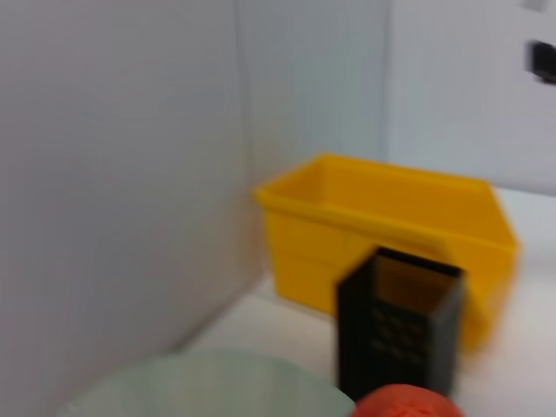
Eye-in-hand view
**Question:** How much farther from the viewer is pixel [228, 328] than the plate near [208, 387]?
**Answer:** 0.124 m

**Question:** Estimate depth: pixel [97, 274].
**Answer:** 0.388 m

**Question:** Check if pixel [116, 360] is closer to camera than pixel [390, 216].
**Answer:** Yes

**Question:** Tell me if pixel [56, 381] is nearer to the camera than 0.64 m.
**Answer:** Yes

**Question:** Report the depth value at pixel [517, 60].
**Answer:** 0.741 m

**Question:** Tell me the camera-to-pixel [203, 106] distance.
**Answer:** 0.457 m

